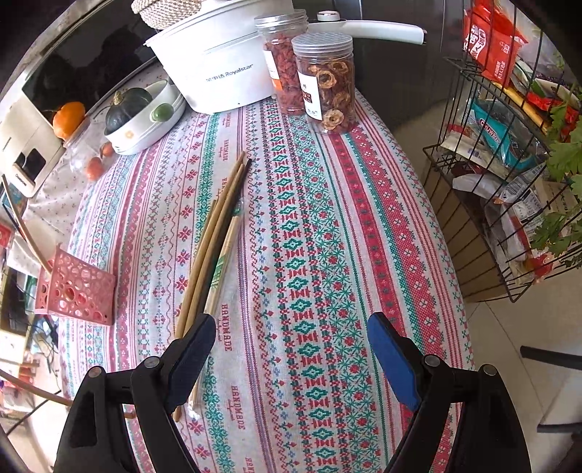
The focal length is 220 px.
Going by depth from the camera, is the loose chopsticks near x=214, y=247 the nearer one relative to the spot at pixel x=375, y=107? Return a boolean.
Answer:
true
Say which is more distant from the camera: the spot at pixel x=386, y=248 or the spot at pixel x=449, y=214. Tell me briefly.
Answer:
The spot at pixel x=449, y=214 is more distant.
How far apart are the loose chopsticks near x=214, y=247 and the spot at pixel x=207, y=203 in real space, point to point? Tell me briefly.
Answer:
Best guess: 2.5 in.
How far is the spot at pixel x=246, y=425 from me, looking through this camera? Tell me briefly.
Answer:
About 5.7 in.
Check whether the spot at pixel x=261, y=321 lies at a greater depth than the spot at pixel x=207, y=203. Return a boolean.
Answer:
false
At what distance from the camera does the spot at pixel x=325, y=229 appear? Tell me briefly.
Answer:
About 7.6 in from the camera.
dist the spot at pixel x=386, y=248 to the spot at pixel x=375, y=107? Tell me briefly.
Answer:
Around 19.2 in.
